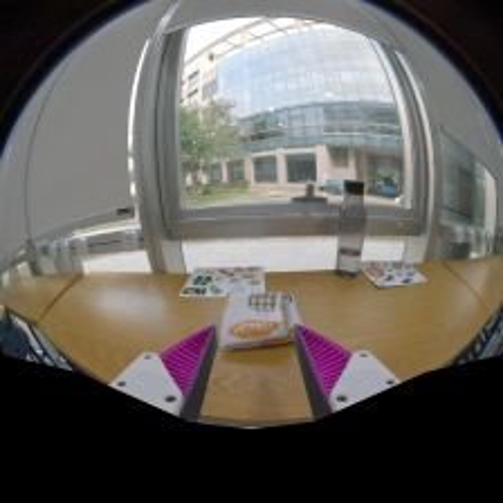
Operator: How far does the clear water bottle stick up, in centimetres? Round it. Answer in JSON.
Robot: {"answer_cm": 24}
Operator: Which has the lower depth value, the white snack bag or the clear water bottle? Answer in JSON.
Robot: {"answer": "white snack bag"}
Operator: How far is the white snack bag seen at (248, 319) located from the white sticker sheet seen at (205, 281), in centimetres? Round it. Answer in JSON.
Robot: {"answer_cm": 24}
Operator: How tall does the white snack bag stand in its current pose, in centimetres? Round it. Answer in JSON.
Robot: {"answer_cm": 5}
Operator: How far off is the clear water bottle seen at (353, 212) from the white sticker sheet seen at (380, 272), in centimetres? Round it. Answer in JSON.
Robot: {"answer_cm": 21}
